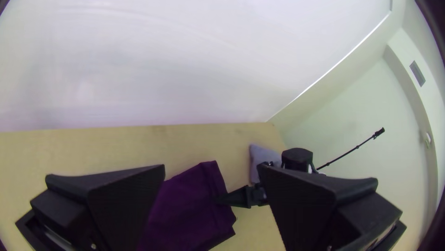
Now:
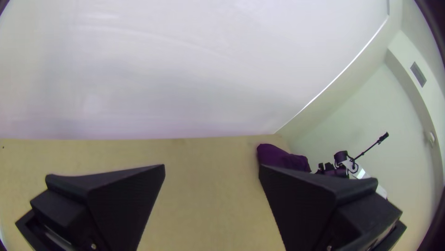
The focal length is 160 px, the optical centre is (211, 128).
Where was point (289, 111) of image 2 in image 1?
[282, 100]
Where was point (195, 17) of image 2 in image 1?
out of view
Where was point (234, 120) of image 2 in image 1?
[224, 107]
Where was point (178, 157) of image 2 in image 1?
[159, 146]
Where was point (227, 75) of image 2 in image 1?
[215, 58]
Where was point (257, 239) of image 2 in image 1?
[246, 236]
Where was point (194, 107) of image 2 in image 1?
[179, 91]
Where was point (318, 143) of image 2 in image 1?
[311, 134]
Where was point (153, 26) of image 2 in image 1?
[132, 3]
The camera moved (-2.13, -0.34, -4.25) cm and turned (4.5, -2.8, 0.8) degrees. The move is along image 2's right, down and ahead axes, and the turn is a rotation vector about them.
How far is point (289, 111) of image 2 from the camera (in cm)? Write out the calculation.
Same point in image 1: (282, 100)
Lens distortion: too large to triangulate
Depth ≈ 94.8 cm
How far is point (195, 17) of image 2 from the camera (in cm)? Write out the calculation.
Same point in image 1: out of view, so can't triangulate
Depth ≈ 30.3 cm
